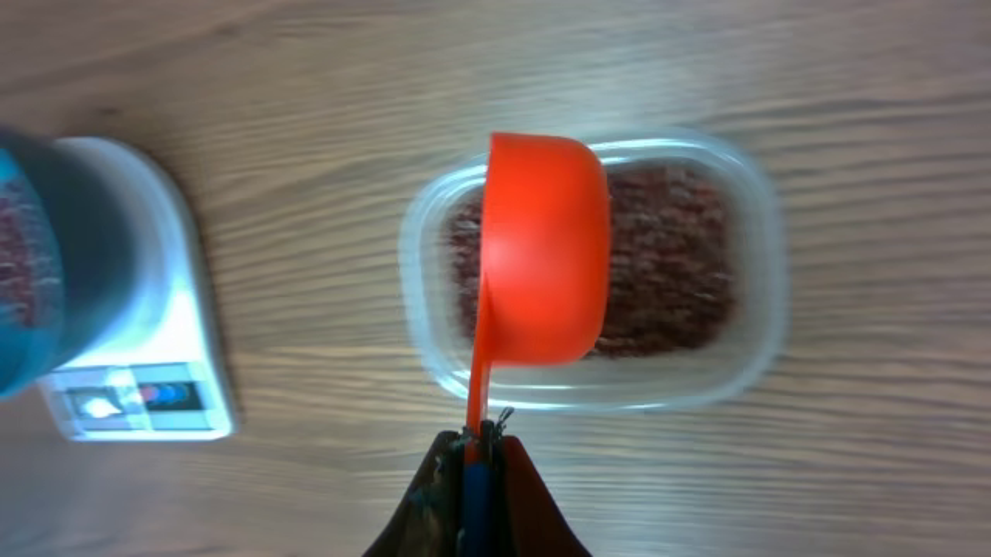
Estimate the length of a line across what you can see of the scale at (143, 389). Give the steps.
Physical span ~ 21.5 cm
Edges: (137, 152), (137, 440)
Apparent span = 440 - 152 = 288 px
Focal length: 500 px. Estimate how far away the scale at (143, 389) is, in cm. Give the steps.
Distance from the camera = focal length * physical span / apparent span = 500 * 21.5 / 288 = 37.3 cm
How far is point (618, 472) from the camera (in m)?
0.300
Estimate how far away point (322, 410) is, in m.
0.348
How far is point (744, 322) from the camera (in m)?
0.219
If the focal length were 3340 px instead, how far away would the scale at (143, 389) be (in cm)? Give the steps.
Distance from the camera = focal length * physical span / apparent span = 3340 * 21.5 / 288 = 249.3 cm
